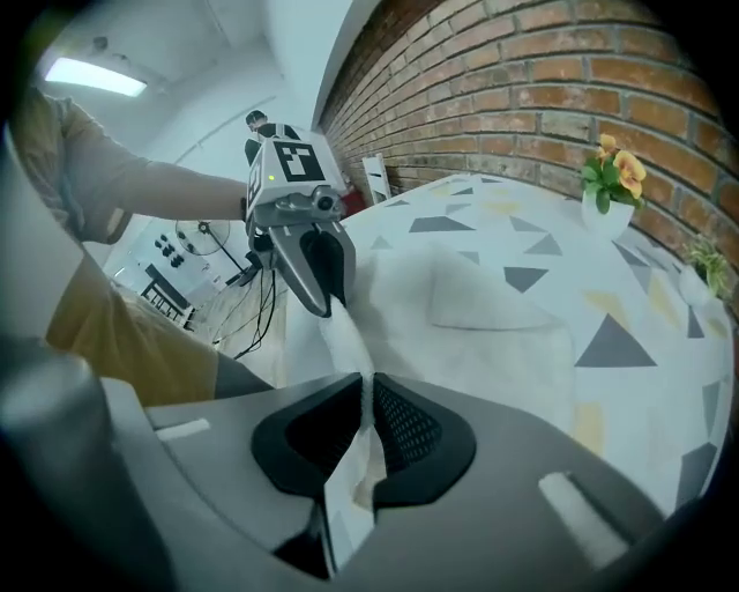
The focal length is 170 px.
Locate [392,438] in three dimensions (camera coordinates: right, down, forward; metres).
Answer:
(0.011, 0.081, 0.076)

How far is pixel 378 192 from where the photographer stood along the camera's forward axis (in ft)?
3.676

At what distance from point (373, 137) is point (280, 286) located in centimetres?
171.9

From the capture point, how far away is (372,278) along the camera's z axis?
0.817 ft

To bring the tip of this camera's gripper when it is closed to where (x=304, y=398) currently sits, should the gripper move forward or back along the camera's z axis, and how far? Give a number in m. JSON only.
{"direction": "back", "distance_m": 0.041}

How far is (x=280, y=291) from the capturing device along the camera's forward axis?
178.1 cm

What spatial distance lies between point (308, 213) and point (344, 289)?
3.69 inches

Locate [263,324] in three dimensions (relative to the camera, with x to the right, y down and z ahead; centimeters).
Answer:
(-102.4, 34.0, 148.5)

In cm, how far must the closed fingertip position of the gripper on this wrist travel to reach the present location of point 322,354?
9.3

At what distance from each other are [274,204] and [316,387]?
0.572ft

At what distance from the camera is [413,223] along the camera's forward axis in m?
0.325

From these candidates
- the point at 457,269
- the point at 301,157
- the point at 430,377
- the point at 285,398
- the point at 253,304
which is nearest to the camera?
the point at 285,398

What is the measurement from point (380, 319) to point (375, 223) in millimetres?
264

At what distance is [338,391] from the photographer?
3.02 inches

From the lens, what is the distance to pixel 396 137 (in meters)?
0.677

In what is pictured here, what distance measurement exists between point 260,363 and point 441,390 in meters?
1.498

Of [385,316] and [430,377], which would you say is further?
[385,316]

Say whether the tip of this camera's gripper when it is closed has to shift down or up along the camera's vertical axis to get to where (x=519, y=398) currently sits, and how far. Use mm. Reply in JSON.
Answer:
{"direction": "down", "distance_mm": 29}

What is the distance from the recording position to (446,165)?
531 millimetres

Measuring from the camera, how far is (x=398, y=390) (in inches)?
3.15

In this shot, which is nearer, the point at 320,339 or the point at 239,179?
the point at 320,339

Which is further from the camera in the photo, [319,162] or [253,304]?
[253,304]

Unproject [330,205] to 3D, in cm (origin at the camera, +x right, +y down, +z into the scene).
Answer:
(-4.6, -9.5, 18.3)

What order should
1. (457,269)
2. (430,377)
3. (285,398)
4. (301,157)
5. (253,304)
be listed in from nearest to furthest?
(285,398) < (430,377) < (301,157) < (457,269) < (253,304)

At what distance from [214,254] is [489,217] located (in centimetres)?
331.4

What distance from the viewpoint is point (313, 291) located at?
15.5 centimetres

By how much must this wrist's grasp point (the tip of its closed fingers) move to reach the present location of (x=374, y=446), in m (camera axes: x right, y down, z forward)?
(0.010, 0.081, 0.011)
